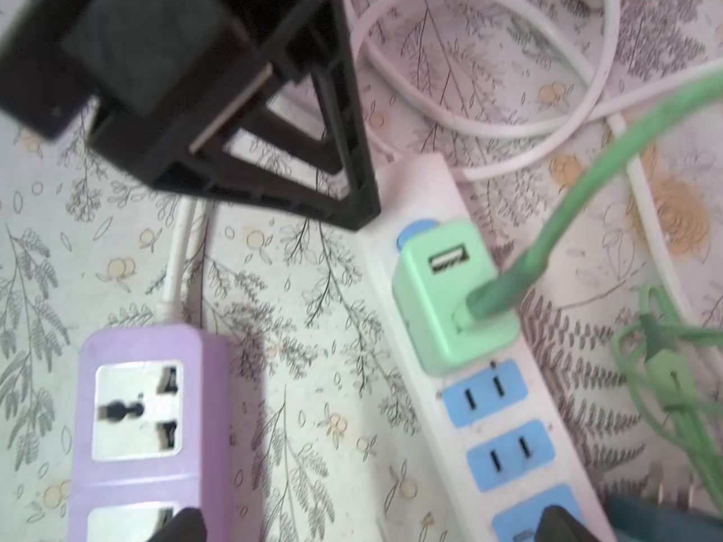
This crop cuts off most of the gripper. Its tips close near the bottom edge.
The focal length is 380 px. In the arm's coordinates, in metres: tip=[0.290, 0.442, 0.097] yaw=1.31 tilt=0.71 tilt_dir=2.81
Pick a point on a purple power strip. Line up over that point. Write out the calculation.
Purple power strip: pixel (141, 455)
Going straight down, the gripper lands at: (362, 483)
Offset right in the image ≈ -0.086 m
Offset up in the image ≈ 0.013 m
Image right, in the arm's axes = (cos(yaw), sin(yaw)) = (cos(1.31), sin(1.31)) = (0.258, 0.966)
Image up, in the arm's axes = (-sin(yaw), cos(yaw)) = (-0.966, 0.258)
Move = offset right × image right + offset up × image up = -0.086 × (0.258, 0.966) + 0.013 × (-0.966, 0.258) = (-0.035, -0.080) m
New position = tip + move = (0.290, 0.442) + (-0.035, -0.080) = (0.255, 0.362) m
Length of the move = √((-0.035)² + (-0.080)²) = 0.087 m
Already lined up (within 0.02 m)? 0.087 ≥ 0.02, so no
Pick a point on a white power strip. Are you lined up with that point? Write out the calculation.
White power strip: pixel (427, 192)
Going straight down, the gripper lands at: (362, 483)
Offset right in the image ≈ 0.028 m
Offset up in the image ≈ 0.121 m
Image right, in the arm's axes = (cos(yaw), sin(yaw)) = (cos(1.31), sin(1.31)) = (0.258, 0.966)
Image up, in the arm's axes = (-sin(yaw), cos(yaw)) = (-0.966, 0.258)
Move = offset right × image right + offset up × image up = 0.028 × (0.258, 0.966) + 0.121 × (-0.966, 0.258) = (-0.110, 0.058) m
New position = tip + move = (0.290, 0.442) + (-0.110, 0.058) = (0.180, 0.500) m
Length of the move = √((-0.110)² + 0.058²) = 0.124 m
Lined up (within 0.02 m)? 0.124 ≥ 0.02, so no
